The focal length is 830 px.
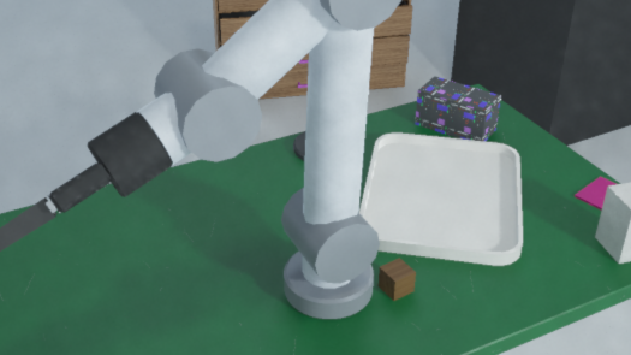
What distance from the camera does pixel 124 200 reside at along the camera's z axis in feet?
4.320

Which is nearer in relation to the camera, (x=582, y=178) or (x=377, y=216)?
(x=377, y=216)

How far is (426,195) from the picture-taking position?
1.329 m

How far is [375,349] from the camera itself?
1.063 m

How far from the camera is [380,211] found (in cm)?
129.5

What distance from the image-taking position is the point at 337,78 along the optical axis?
92.8 cm

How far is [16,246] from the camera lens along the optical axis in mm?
1222

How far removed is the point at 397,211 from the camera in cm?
129.5

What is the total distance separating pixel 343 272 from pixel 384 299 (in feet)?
0.323

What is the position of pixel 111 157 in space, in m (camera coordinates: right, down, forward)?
(-0.217, -0.022, 0.877)

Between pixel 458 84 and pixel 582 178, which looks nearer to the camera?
pixel 582 178

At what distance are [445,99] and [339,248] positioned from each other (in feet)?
1.646

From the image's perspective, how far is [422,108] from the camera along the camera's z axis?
4.875 ft

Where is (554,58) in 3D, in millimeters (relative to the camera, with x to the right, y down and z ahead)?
(809, -403, 2823)

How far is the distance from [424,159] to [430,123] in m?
0.104

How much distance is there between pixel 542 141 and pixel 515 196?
188 millimetres
